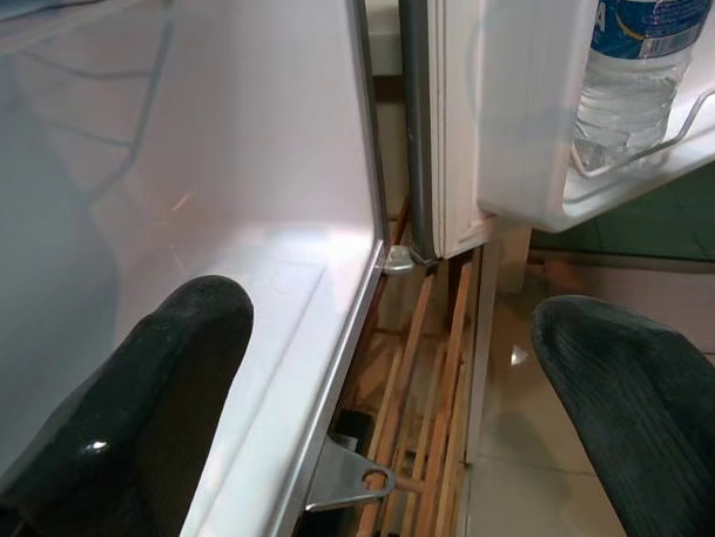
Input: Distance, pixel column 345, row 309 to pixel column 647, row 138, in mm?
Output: Around 227 mm
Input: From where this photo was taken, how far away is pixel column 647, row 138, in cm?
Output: Around 31.0 cm
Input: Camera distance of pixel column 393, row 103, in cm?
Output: Around 30.1 cm
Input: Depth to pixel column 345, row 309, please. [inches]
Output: Around 12.6 in
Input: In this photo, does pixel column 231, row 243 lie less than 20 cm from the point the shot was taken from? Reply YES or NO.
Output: NO
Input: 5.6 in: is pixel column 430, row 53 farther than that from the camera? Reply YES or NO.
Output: YES
